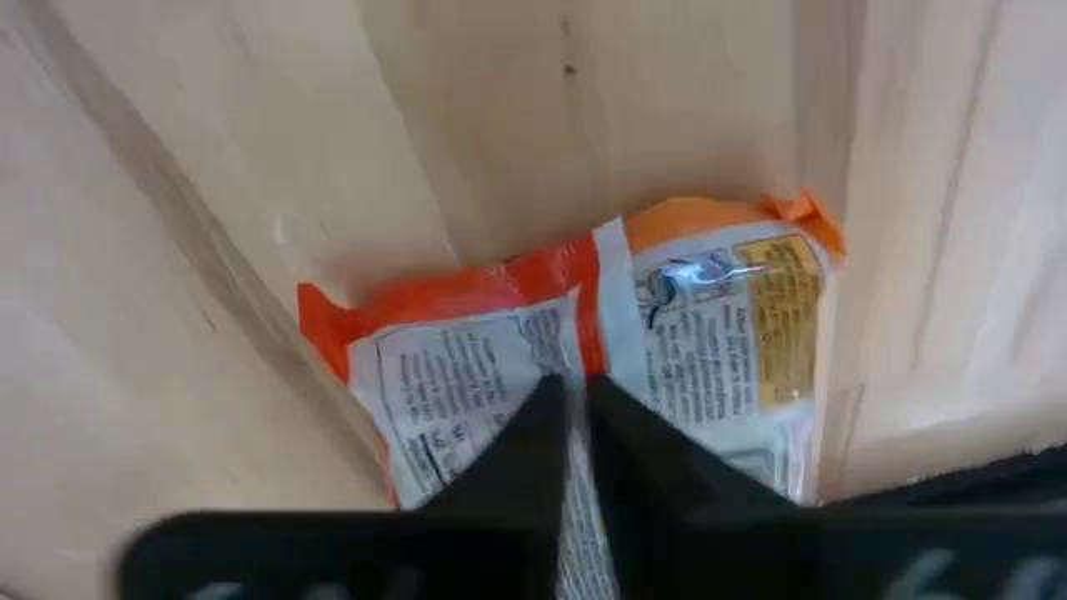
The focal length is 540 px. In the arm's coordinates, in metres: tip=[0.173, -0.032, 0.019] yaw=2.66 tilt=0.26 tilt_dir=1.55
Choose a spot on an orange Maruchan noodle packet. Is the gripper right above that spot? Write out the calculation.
Orange Maruchan noodle packet: at (669, 334)
Where the gripper would land: (555, 305)
Error right in the picture ≈ 0.019 m
Error up in the picture ≈ 0.011 m (measured parallel to the ground, though from here the point appears below the landing spot)
Picture right, in the arm's axes = (cos(yaw), sin(yaw)) = (cos(2.66), sin(2.66)) = (-0.886, 0.463)
Picture up, in the arm's axes = (-sin(yaw), cos(yaw)) = (-0.463, -0.886)
Move = error right * picture right + error up * picture up = 0.019 * (-0.886, 0.463) + 0.011 * (-0.463, -0.886) = (-0.022, -0.001) m
Target = tip + move = (0.173, -0.032) + (-0.022, -0.001) = (0.151, -0.033) m
Distance to move = sqrt((-0.022)^2 + (-0.001)^2) = 0.022 m
Lined up (within 0.02 m)? 0.022 >= 0.02, so no
